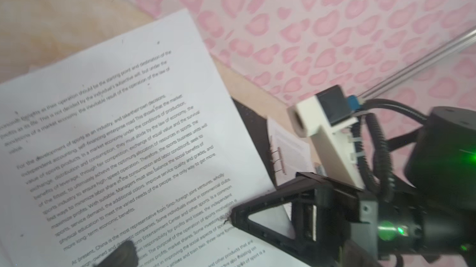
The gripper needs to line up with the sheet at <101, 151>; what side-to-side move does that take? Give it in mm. Left 118mm
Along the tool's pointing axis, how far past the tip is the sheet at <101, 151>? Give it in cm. 10.2cm
